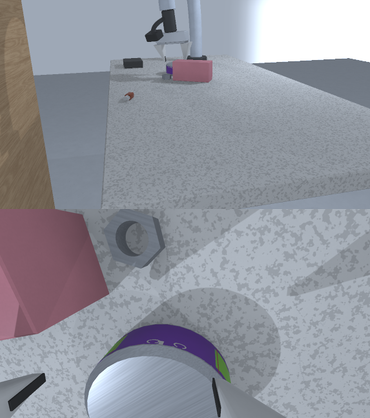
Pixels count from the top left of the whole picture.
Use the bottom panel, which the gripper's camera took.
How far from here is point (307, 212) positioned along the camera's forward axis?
10.4cm

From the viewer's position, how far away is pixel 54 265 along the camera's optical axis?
0.087m

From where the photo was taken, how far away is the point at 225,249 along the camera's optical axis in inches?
4.45

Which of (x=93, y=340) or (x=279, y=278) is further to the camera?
(x=93, y=340)

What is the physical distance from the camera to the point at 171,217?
4.35 inches

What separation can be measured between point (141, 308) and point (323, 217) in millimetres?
109

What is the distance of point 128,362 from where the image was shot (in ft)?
0.335

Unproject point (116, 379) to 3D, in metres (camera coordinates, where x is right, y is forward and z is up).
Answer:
(-0.035, 0.106, -0.033)

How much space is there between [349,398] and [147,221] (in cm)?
16.5

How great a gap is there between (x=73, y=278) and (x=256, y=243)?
9.3 cm

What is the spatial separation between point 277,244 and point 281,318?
43mm

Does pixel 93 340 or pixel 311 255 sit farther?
pixel 93 340

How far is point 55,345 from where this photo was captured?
145 mm

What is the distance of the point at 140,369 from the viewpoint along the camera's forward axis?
0.103 meters

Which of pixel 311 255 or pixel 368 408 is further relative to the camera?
pixel 368 408

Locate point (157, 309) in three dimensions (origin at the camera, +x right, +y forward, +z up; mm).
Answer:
(-17, 129, 2)

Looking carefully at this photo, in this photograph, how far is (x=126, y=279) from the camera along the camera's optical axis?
124mm
